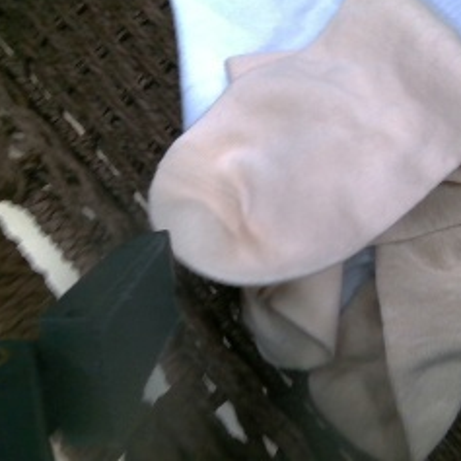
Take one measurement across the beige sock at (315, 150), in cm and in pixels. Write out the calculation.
Physical size ≈ 11.5 cm
Endpoints: (180, 260), (456, 38)
Apparent size = √((456 − 180)² + (260 − 38)²) = 354 px
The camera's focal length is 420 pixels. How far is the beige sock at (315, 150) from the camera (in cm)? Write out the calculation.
Distance = focal length × physical size ÷ apparent size = 420 × 11.5 ÷ 354 = 13.6 cm
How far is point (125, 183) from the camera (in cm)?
19.5
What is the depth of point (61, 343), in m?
0.06
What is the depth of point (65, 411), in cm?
6.3
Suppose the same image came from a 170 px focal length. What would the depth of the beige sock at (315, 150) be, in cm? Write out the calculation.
Distance = focal length × physical size ÷ apparent size = 170 × 11.5 ÷ 354 = 5.5 cm
